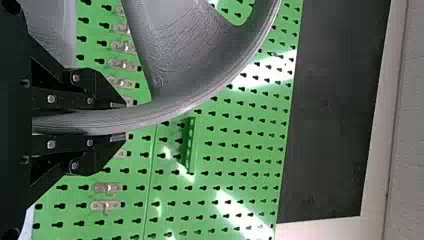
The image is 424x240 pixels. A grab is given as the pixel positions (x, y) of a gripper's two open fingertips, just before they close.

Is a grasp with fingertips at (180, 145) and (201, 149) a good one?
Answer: Yes

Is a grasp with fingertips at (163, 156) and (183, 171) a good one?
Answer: No

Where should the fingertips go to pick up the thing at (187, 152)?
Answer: [[180, 142], [202, 145]]

